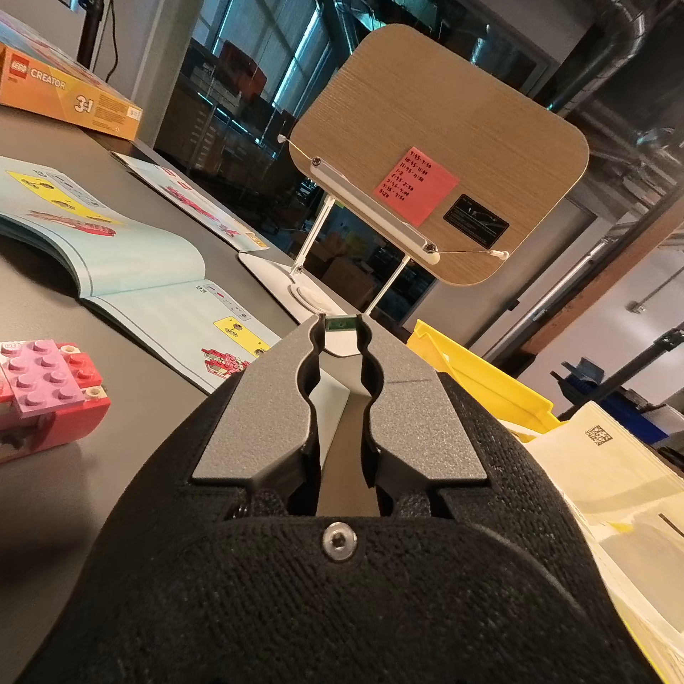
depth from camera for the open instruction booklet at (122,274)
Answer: 21.3 cm
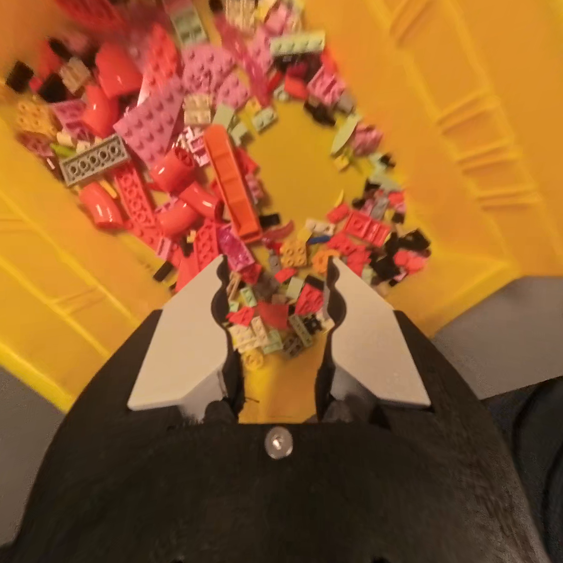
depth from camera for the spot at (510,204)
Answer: 11.6 cm
